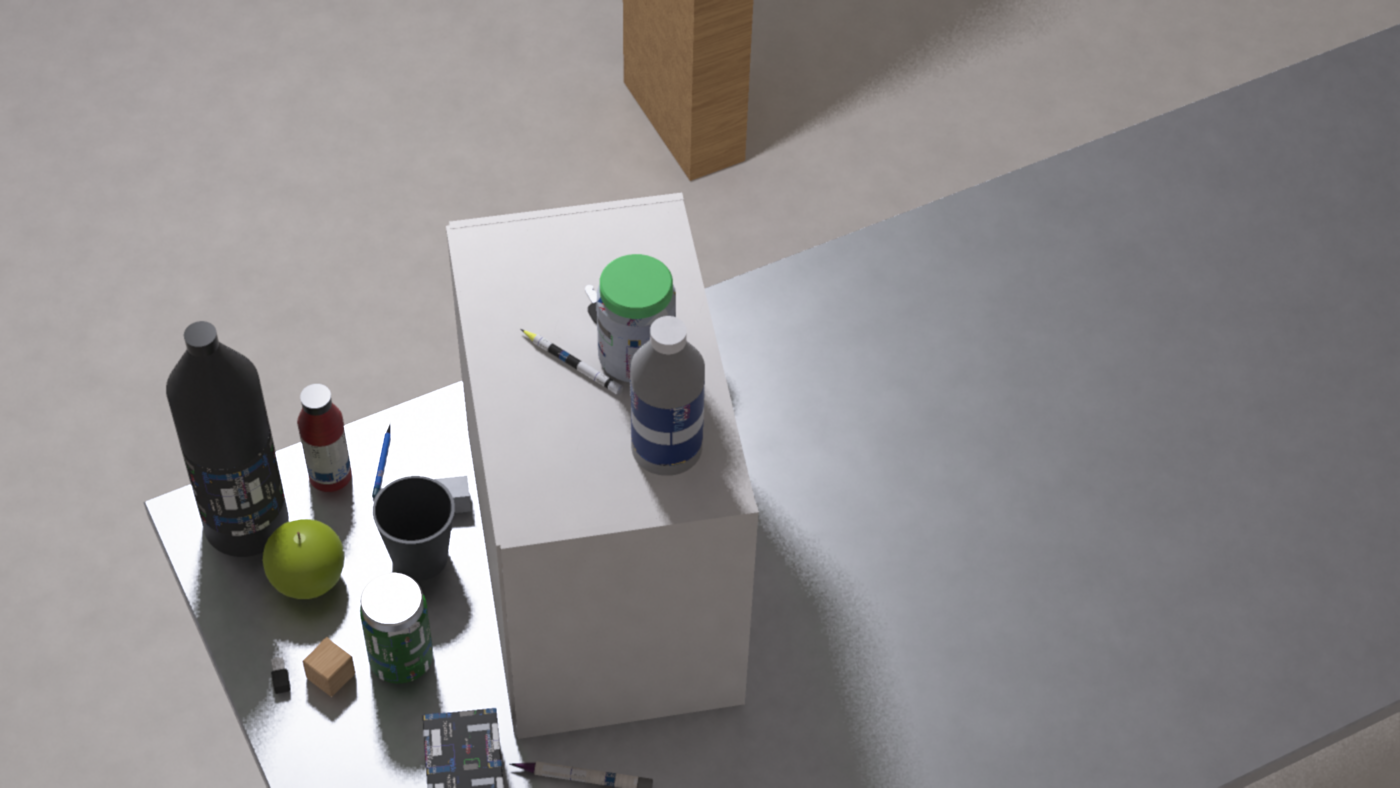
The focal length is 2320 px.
I'd like the distance from the camera to the spot at pixel (535, 637). A rough figure will do. It's roughly 7 ft from the lens.
camera to the marker at pixel (585, 775) distance pls
A rough figure will do. That's 7 ft.
Which of the two, the bottle at pixel (667, 400) or the pen at pixel (381, 462), is further from the camera? The pen sits farther back.
closest to cam between the spot at pixel (298, 270) and the spot at pixel (604, 777)? Should be the spot at pixel (604, 777).
Quick one: depth of the cup at pixel (415, 524)? A rough figure will do. It's 8 ft away.
Is the spot at pixel (247, 459) at a shallower depth than the spot at pixel (375, 79)? Yes.
